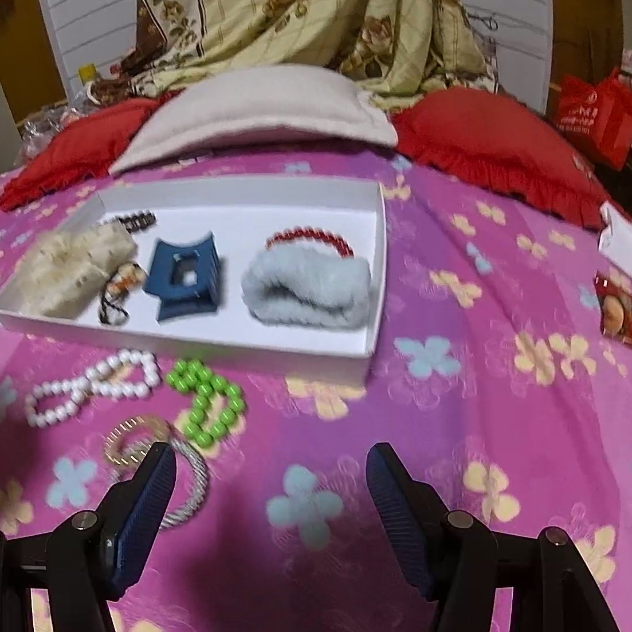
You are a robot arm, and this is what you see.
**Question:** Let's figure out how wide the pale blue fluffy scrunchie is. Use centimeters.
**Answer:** 5.0 centimeters

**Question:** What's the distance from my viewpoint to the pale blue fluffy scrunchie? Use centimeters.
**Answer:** 21.0 centimeters

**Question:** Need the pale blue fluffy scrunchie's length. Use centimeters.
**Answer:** 8.0 centimeters

